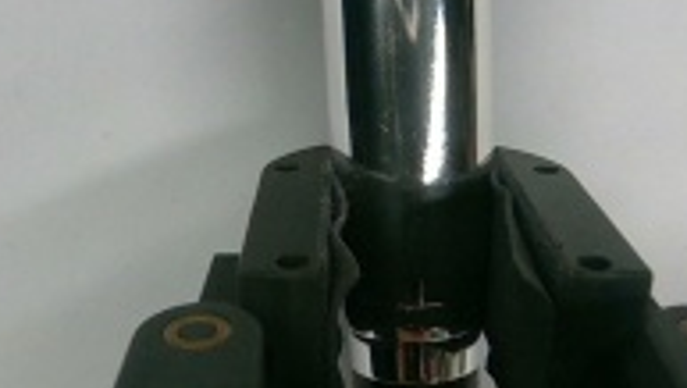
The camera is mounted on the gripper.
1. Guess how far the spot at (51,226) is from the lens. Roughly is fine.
about 12 cm
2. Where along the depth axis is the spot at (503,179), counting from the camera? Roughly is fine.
about 9 cm
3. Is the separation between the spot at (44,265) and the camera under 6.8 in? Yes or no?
yes
